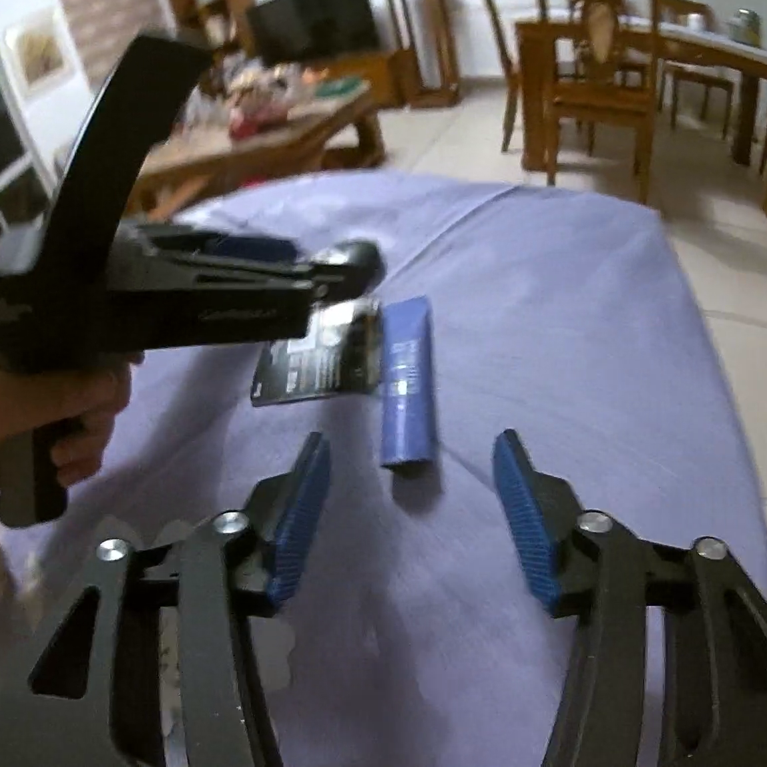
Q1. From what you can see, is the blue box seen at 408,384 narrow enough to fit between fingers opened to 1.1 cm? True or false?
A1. False

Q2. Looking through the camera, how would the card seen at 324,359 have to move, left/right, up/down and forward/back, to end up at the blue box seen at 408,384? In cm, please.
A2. right by 4.2, down by 0.9 and back by 3.1

